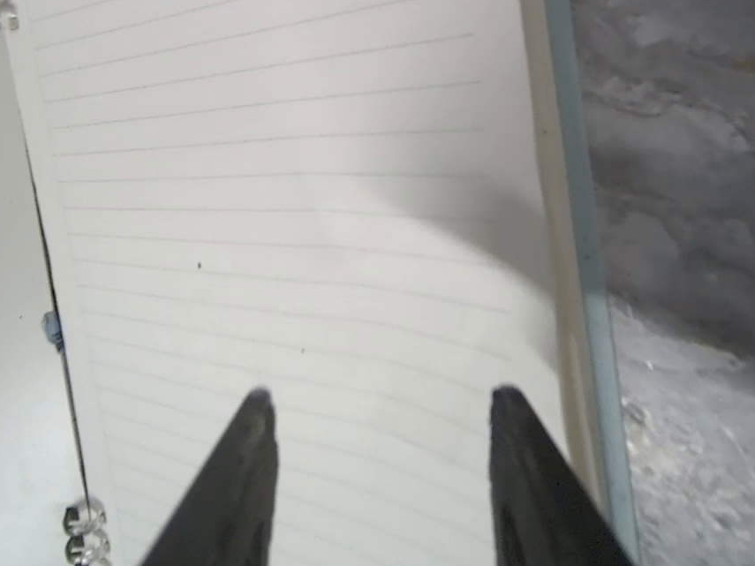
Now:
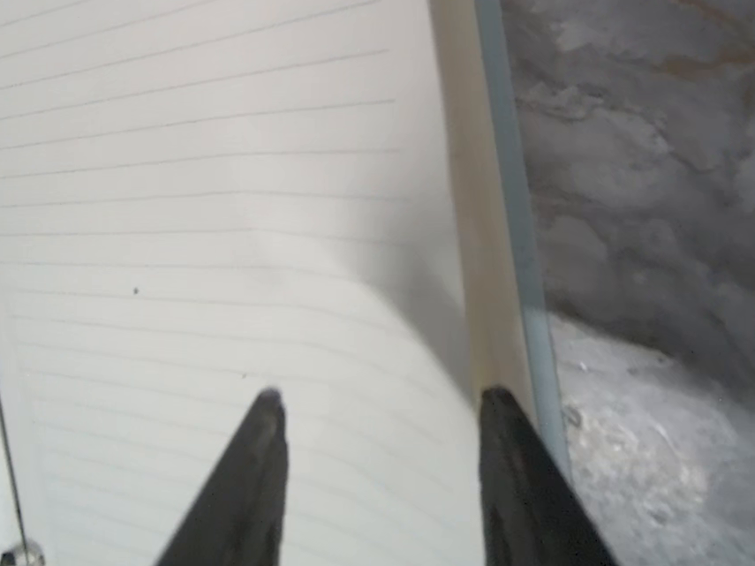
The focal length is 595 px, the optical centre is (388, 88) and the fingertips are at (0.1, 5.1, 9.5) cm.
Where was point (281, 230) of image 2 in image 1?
[347, 209]
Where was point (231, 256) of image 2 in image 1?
[297, 235]
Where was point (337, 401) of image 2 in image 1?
[397, 377]
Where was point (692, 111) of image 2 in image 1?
out of view
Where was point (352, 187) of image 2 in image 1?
[427, 166]
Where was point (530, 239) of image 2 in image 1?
[594, 234]
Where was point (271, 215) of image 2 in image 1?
[338, 195]
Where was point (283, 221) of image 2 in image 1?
[350, 201]
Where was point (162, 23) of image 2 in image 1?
[236, 8]
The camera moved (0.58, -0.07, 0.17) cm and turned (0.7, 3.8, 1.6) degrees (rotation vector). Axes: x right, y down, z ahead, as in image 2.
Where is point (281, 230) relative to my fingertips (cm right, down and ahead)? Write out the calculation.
Match in image 1: (347, 209)
Lens distortion: small
Without the rotation = (347, 209) rotated by (-0.7, -3.8, -1.6) degrees = (310, 219)
Disparity in x = 310 - 281 = 29 px
Pixels from centre = 310 - 388 = -78 px
Depth = (focal length × move right - pixels from centre × move ahead) / disparity = (595 × 0.58 - (-78) × 0.17) / 29 = (345.1 - (-13.26)) / 29 = 358.36 / 29 = 12.4 cm
Right of the camera ≈ -2.2 cm
Down from the camera ≈ 2.7 cm
Offset = (right, down, depth) - fingertips = (-2.2, 2.7, 12.4) - (0.1, 5.1, 9.5) = (-2.3, -2.4, 2.9) cm
Between the fingers? no
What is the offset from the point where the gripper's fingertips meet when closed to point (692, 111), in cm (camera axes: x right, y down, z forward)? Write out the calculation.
Match in image 1: out of view, so can't triangulate
Depth ≈ 9.6 cm
Right of the camera = (x - centre x) × depth / focal length = (692 - 388) × 9.6 / 595 = 4.9 cm
Down from the camera = (y - centre y) × depth / focal length = (111 - 88) × 9.6 / 595 = 0.4 cm
Offset = (right, down, depth) - fingertips = (4.9, 0.4, 9.6) - (0.1, 5.1, 9.5) = (4.8, -4.7, 0.1) cm
Between the fingers? no
